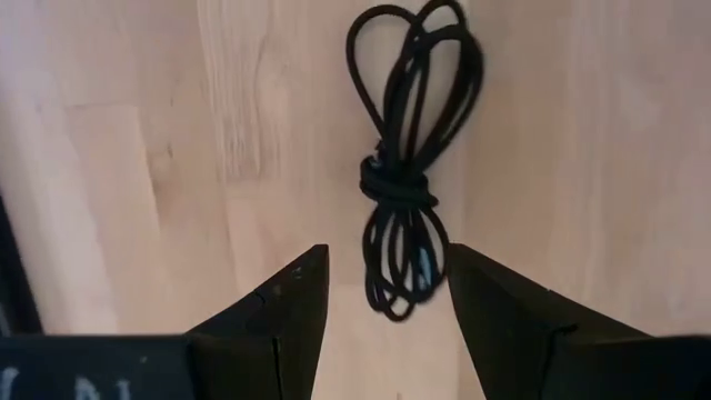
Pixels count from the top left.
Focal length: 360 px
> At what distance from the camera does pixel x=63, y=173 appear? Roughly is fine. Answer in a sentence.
Along the camera's viewing axis, pixel x=63, y=173 is 23 cm out.
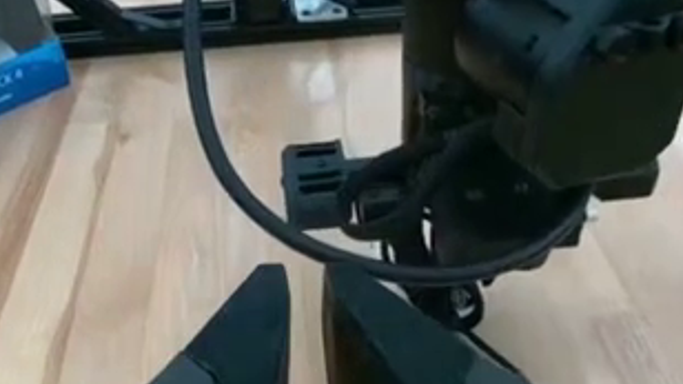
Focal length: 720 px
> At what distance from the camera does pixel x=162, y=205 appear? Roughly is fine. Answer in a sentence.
Along the camera's viewing axis, pixel x=162, y=205 is 50 cm out.
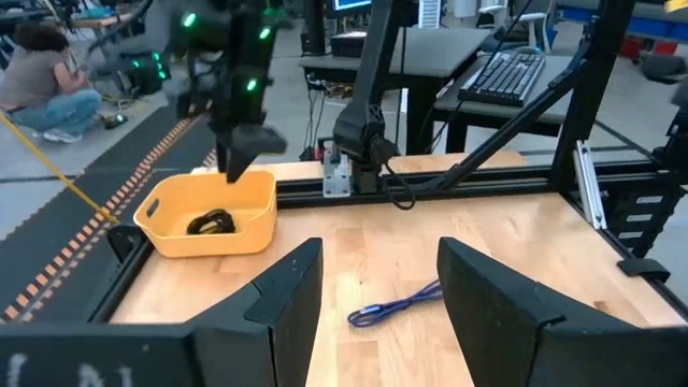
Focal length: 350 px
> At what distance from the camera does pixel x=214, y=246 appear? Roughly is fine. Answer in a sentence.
Along the camera's viewing axis, pixel x=214, y=246 is 53 cm out.
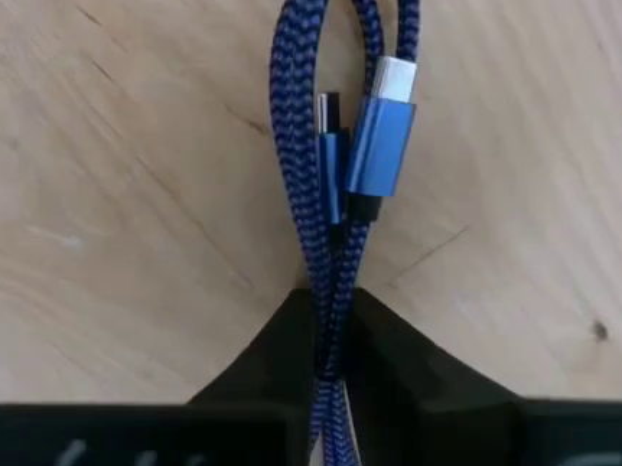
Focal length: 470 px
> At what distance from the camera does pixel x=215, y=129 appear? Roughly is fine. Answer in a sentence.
Along the camera's viewing axis, pixel x=215, y=129 is 8 cm out.
